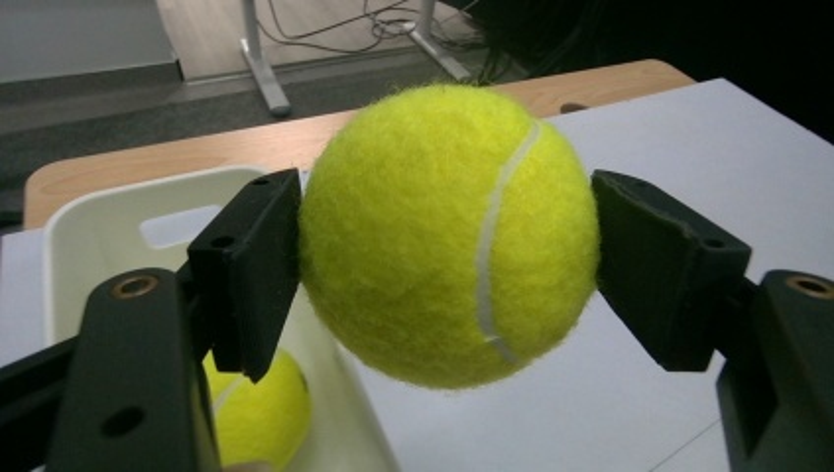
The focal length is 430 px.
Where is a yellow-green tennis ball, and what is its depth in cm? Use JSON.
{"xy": [449, 231], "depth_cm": 8.0}
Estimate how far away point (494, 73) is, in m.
1.962
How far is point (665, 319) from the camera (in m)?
0.083
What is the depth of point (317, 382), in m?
0.232
